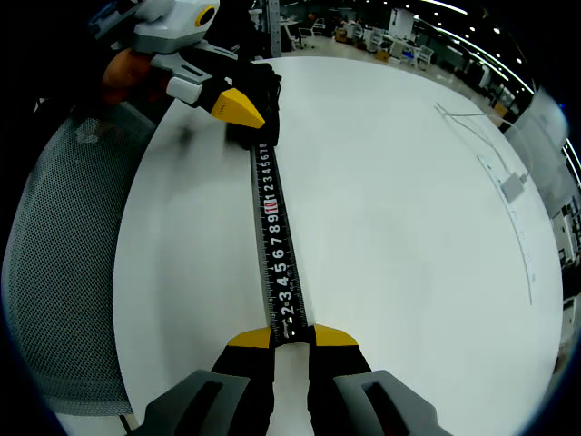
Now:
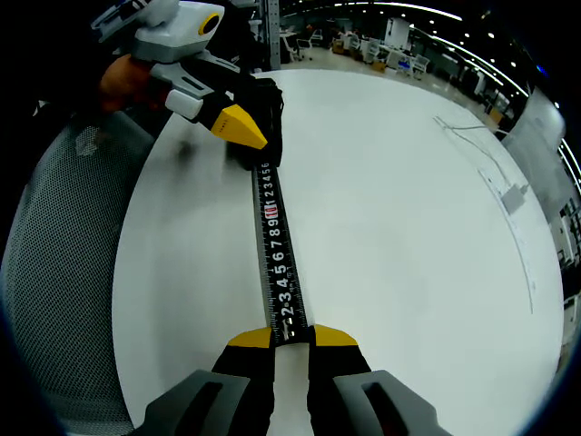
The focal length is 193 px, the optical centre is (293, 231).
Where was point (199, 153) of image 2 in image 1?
[199, 136]
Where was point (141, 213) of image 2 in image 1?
[141, 196]
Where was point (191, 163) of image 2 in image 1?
[191, 146]
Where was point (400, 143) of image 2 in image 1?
[400, 129]
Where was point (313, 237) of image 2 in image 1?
[308, 215]
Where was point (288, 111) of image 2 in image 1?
[287, 100]
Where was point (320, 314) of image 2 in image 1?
[313, 292]
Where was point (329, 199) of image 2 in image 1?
[325, 179]
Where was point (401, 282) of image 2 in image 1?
[397, 263]
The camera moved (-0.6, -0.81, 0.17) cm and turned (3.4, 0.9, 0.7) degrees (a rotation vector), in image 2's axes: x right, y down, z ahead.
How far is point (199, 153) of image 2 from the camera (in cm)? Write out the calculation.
In image 1: (199, 136)
Lens distortion: too large to triangulate
Depth by eye ~ 20.2 cm
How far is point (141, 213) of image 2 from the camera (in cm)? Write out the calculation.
In image 1: (141, 196)
Lens distortion: too large to triangulate
Depth by eye ~ 16.6 cm
